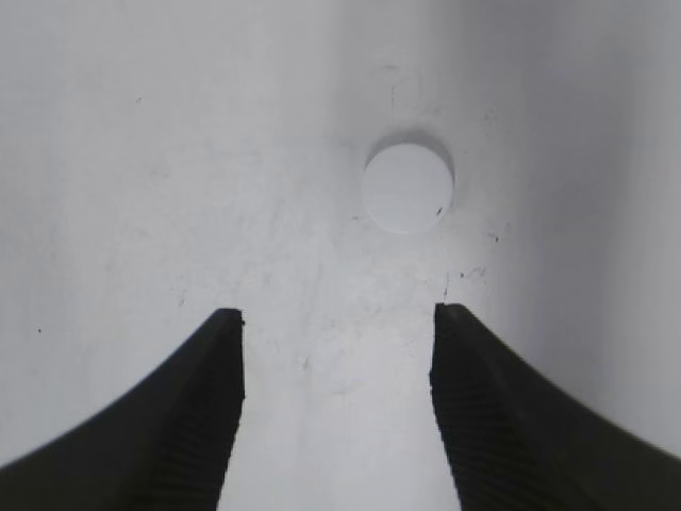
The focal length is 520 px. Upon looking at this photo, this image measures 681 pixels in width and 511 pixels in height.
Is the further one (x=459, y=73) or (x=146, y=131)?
(x=146, y=131)

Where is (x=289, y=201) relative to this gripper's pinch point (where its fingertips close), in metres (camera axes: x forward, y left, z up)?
(0.109, 0.022, 0.041)

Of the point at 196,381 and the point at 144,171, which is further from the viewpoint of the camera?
the point at 144,171

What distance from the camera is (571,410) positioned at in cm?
7.8

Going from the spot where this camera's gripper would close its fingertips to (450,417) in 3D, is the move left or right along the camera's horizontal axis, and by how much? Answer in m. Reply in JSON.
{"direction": "right", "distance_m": 0.023}

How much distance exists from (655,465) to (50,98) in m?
0.26

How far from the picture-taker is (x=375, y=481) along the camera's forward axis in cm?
25.3

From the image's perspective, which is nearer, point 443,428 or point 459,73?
point 443,428

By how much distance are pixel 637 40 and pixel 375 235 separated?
0.12 meters

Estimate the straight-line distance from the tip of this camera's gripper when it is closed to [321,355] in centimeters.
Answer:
12.7

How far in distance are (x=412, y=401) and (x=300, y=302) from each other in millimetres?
69

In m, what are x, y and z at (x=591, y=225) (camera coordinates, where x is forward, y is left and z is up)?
(0.211, -0.100, 0.004)

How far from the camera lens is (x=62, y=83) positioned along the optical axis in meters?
0.24

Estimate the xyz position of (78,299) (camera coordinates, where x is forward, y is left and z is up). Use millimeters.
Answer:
(259, 130, -31)

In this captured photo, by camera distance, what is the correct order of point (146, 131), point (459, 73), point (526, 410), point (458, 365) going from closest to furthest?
point (526, 410) → point (458, 365) → point (459, 73) → point (146, 131)

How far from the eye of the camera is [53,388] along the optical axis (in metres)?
0.27

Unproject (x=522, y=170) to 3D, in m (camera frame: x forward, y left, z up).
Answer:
(0.211, -0.073, 0.026)

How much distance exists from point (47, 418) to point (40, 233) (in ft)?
0.33

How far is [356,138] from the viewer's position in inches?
8.65

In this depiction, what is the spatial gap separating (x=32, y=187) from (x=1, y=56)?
2.37 inches

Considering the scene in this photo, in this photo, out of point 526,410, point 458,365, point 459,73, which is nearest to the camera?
point 526,410

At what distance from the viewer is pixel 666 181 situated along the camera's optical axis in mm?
203

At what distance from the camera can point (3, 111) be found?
244mm

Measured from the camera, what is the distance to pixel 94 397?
27.0 centimetres

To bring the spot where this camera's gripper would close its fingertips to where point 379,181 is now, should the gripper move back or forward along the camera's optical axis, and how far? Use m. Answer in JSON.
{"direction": "forward", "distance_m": 0.095}

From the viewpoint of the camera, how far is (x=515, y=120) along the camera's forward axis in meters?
0.21

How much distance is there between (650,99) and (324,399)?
0.612ft
